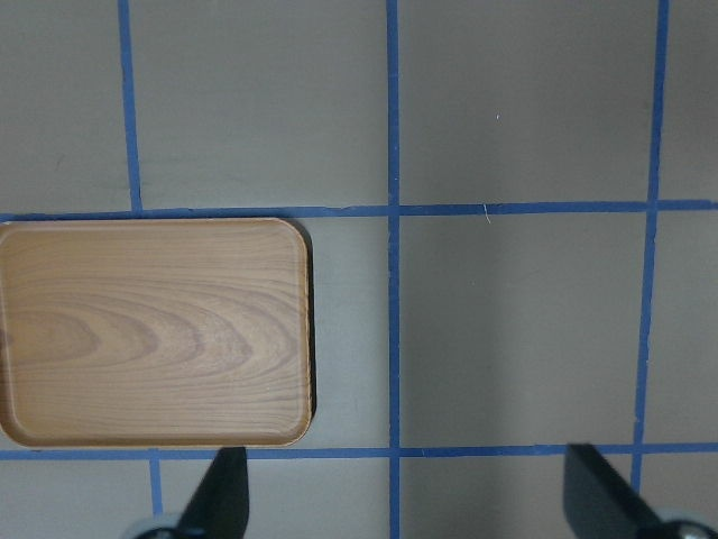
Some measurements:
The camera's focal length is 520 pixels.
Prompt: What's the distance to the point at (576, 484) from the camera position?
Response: 139 mm.

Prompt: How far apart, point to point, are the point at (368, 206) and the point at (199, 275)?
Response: 175 mm.

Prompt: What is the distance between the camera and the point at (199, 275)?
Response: 498 mm.

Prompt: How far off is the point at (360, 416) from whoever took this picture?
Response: 515 mm.

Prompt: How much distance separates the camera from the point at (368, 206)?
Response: 489 mm.

